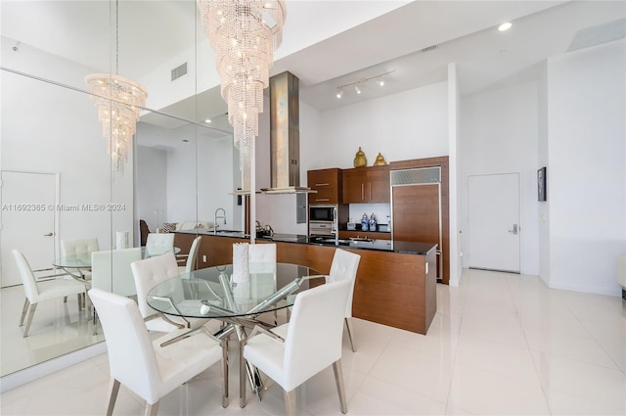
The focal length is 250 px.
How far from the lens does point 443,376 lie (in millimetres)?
2010

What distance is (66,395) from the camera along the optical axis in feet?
6.11

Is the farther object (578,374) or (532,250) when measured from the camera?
(532,250)

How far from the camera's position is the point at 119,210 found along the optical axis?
2896 mm

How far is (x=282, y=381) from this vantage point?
55.7 inches

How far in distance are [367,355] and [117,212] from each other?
3056mm

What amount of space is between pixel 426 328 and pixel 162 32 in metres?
5.09

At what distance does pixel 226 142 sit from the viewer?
4641mm

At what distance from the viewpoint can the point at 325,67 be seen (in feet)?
12.2

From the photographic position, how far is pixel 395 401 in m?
1.75

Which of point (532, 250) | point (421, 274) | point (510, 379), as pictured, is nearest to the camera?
point (510, 379)

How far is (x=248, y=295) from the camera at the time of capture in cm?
183

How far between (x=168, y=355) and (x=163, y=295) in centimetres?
44

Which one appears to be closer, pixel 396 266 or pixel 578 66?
pixel 396 266

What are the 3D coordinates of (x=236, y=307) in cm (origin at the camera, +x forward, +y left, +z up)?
(161, 49, -63)

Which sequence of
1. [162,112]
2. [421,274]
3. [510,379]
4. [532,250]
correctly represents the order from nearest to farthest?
[510,379] → [421,274] → [162,112] → [532,250]

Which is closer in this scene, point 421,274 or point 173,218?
point 421,274

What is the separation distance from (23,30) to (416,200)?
531 centimetres

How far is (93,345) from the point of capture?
8.04ft

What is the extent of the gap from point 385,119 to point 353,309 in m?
4.24

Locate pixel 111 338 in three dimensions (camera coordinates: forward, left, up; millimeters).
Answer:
(1397, 1116, -719)

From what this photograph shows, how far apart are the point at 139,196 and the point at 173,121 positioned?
1.21m

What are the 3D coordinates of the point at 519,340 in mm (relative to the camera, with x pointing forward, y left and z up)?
(2547, -2083, -1330)
